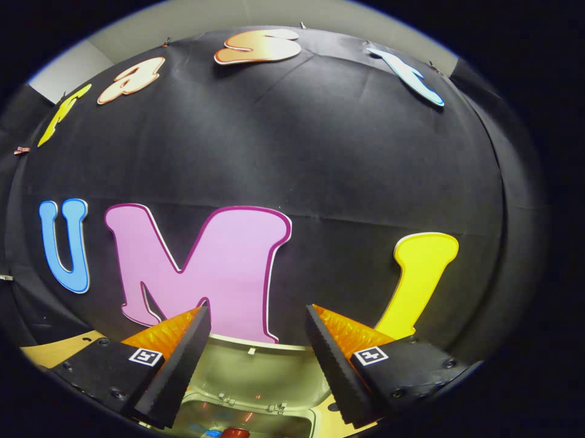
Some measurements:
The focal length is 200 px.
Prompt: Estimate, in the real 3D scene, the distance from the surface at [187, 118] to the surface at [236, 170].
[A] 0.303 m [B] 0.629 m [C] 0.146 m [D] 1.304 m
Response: C

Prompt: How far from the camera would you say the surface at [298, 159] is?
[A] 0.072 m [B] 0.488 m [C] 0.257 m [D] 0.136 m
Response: C

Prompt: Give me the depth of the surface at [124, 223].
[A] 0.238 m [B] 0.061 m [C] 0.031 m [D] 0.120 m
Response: A

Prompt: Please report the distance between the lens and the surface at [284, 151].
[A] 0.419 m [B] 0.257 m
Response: B

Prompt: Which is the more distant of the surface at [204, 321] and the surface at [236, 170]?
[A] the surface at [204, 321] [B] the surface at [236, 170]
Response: B

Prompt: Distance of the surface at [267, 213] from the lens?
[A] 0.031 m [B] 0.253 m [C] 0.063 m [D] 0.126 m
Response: B

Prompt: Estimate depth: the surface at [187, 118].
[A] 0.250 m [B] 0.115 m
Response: A

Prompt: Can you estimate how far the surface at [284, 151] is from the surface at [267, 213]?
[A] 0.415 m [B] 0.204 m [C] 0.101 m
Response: C

